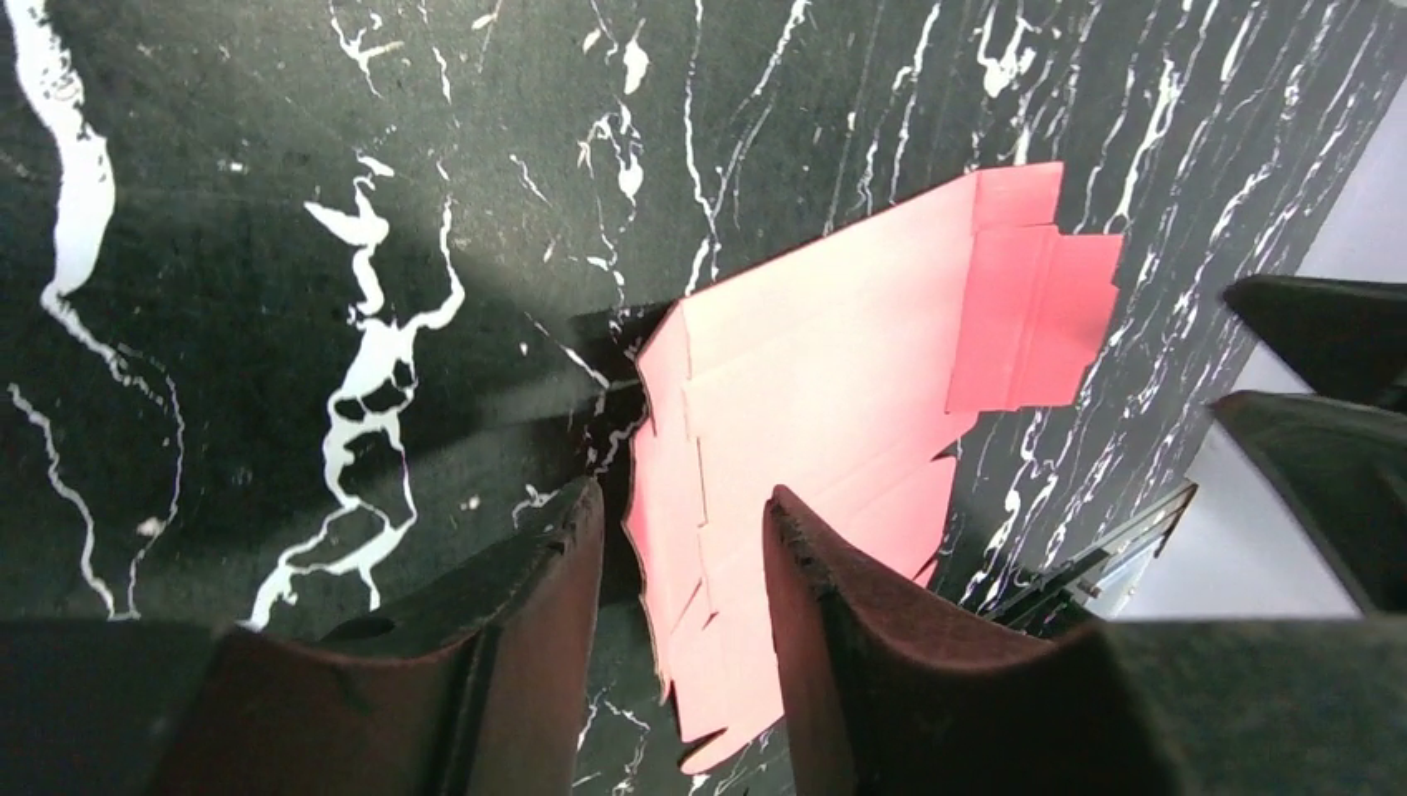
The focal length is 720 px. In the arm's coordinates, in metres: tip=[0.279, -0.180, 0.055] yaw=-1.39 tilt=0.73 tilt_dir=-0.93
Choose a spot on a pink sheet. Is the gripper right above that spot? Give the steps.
Pink sheet: at (828, 365)
Where the gripper would land: (581, 409)
Gap right in the image ≈ 0.088 m
Gap up in the image ≈ -0.018 m (measured in the arm's xy plane; from this camera angle, the point appears above the landing spot)
Image right, in the arm's axes = (cos(yaw), sin(yaw)) = (cos(-1.39), sin(-1.39)) = (0.180, -0.984)
Image up, in the arm's axes = (-sin(yaw), cos(yaw)) = (0.984, 0.180)
Move = gap right × image right + gap up × image up = 0.088 × (0.180, -0.984) + (-0.018) × (0.984, 0.180) = (-0.002, -0.090) m
Target = tip + move = (0.279, -0.180) + (-0.002, -0.090) = (0.277, -0.270) m
Length of the move = √((-0.002)² + (-0.090)²) = 0.090 m
Lined up (within 0.02 m)? 0.090 ≥ 0.02, so no
